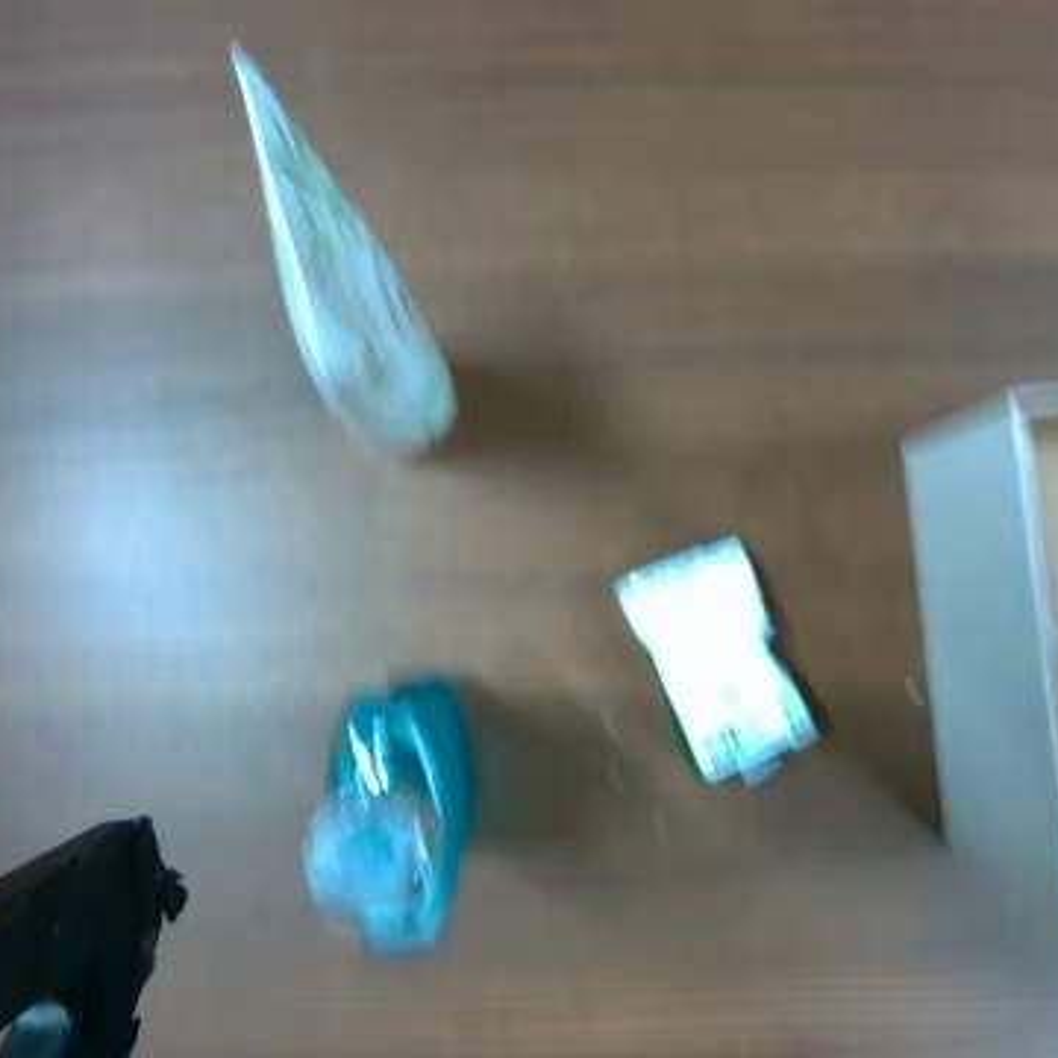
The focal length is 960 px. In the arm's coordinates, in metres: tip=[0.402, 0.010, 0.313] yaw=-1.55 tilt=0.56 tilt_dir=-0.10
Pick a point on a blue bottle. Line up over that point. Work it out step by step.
Blue bottle: pixel (392, 824)
Spot straight below the gripper: (564, 680)
Offset right in the picture ≈ -0.046 m
Offset up in the picture ≈ -0.027 m
Picture right, in the arm's axes = (cos(yaw), sin(yaw)) = (cos(-1.55), sin(-1.55)) = (0.021, -1.000)
Picture up, in the arm's axes = (-sin(yaw), cos(yaw)) = (1.000, 0.021)
Move = offset right × picture right + offset up × picture up = -0.046 × (0.021, -1.000) + (-0.027) × (1.000, 0.021) = (-0.028, 0.045) m
Target = tip + move = (0.402, 0.010) + (-0.028, 0.045) = (0.374, 0.055) m
Length of the move = √((-0.028)² + 0.045²) = 0.053 m
Lined up before the move (within 0.02 m)? 0.053 ≥ 0.02, so no
